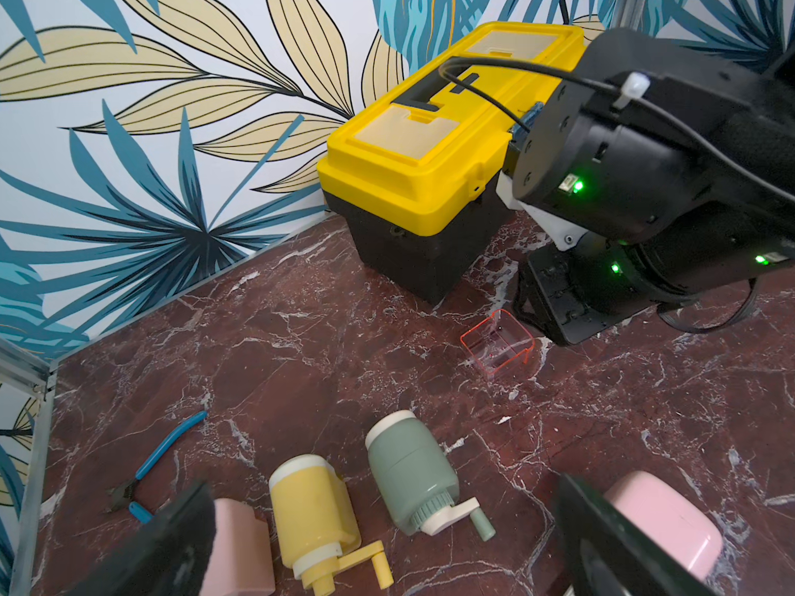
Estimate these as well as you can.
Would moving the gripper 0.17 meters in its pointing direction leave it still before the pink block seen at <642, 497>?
Nope.
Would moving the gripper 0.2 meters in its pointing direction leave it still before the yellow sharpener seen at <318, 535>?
Nope.
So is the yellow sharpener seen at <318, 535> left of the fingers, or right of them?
Pretty sure it's left.
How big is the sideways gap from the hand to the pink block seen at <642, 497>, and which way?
Probably 16.8 centimeters to the right.
